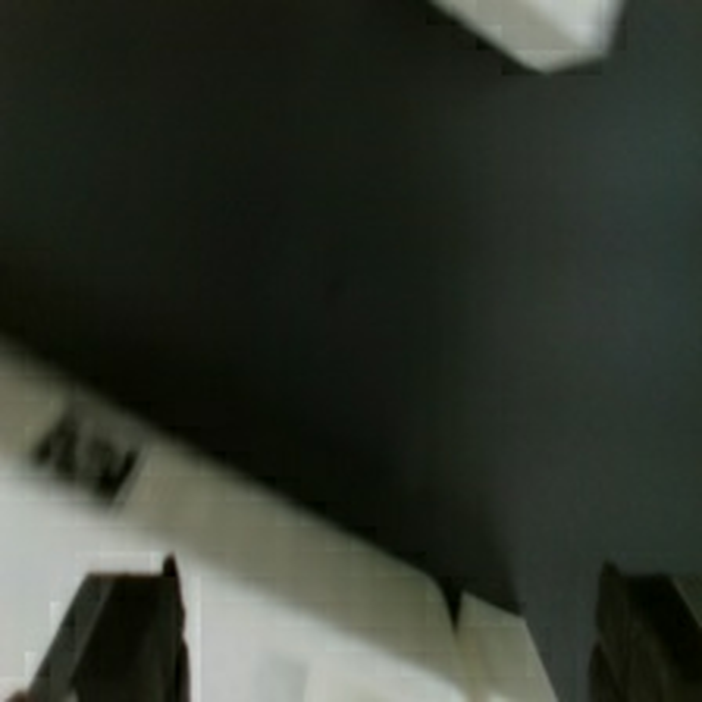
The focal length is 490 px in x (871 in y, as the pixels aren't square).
What's the camera depth reading for the point at <261, 214>?
A. 136 millimeters B. 283 millimeters

A.

What's the depth of the point at <318, 264> in this frame?
A. 138 millimeters B. 275 millimeters

A.

What's the depth to the point at <261, 546>?
A. 194 millimeters B. 135 millimeters C. 279 millimeters D. 401 millimeters

B.

